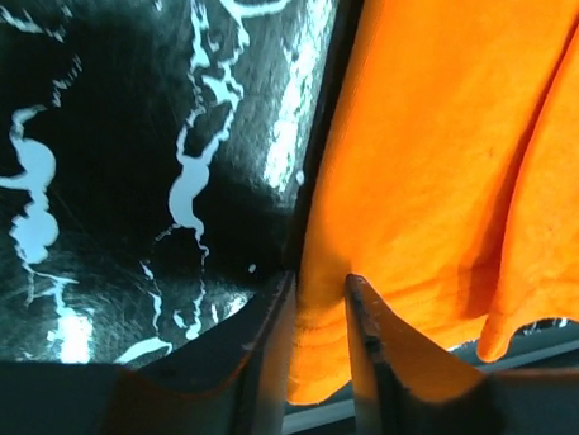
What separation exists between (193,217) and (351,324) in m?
0.049

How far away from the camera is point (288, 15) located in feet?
0.363

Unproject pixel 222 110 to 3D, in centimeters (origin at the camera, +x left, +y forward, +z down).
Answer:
(1.5, 11.5, -2.4)

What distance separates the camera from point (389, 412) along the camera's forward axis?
6.0cm

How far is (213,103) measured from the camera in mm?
113

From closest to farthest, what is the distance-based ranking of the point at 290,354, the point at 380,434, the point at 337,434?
the point at 380,434 < the point at 290,354 < the point at 337,434

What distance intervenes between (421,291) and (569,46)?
9.5 cm

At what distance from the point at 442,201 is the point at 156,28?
0.335 ft

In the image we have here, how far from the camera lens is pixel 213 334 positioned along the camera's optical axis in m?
0.094

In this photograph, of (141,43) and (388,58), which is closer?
(141,43)

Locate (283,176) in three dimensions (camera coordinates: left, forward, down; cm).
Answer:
(0.2, 13.3, -1.1)

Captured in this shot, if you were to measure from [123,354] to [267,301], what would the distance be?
4.9 cm

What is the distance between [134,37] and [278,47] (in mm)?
32

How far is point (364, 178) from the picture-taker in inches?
5.41

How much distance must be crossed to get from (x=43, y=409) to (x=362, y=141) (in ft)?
0.359

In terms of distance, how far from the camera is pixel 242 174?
0.413 feet

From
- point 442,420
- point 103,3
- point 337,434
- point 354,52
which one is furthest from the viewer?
point 337,434

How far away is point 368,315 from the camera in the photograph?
0.105m

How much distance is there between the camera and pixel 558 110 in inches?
6.30

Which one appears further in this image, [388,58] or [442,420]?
[388,58]

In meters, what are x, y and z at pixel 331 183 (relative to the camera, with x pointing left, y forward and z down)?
(-0.011, 0.133, -0.009)

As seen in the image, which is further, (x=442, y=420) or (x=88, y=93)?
(x=88, y=93)

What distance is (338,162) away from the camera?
13.1cm
